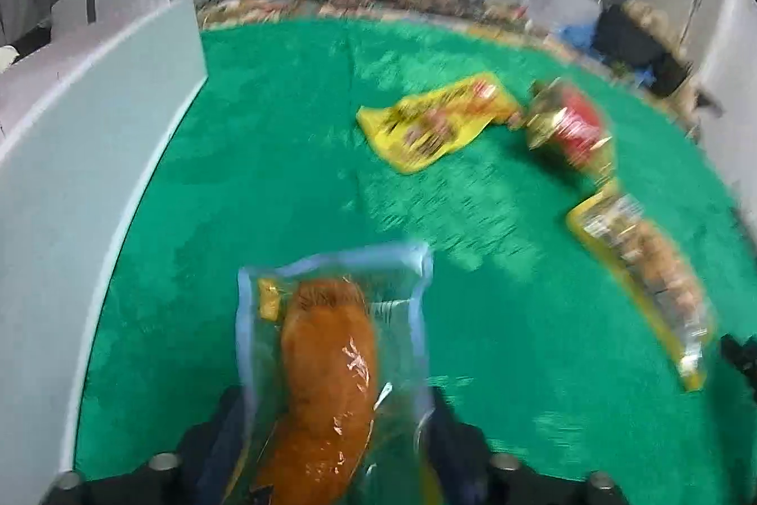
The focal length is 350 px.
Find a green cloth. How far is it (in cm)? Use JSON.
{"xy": [542, 353], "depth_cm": 14.5}
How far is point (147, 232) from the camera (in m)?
0.177
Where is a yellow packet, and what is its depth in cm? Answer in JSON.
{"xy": [424, 127], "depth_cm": 21.6}
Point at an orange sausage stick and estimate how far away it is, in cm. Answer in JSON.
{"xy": [317, 445], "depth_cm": 9.7}
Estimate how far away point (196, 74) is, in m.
0.245
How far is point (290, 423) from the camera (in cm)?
10.2
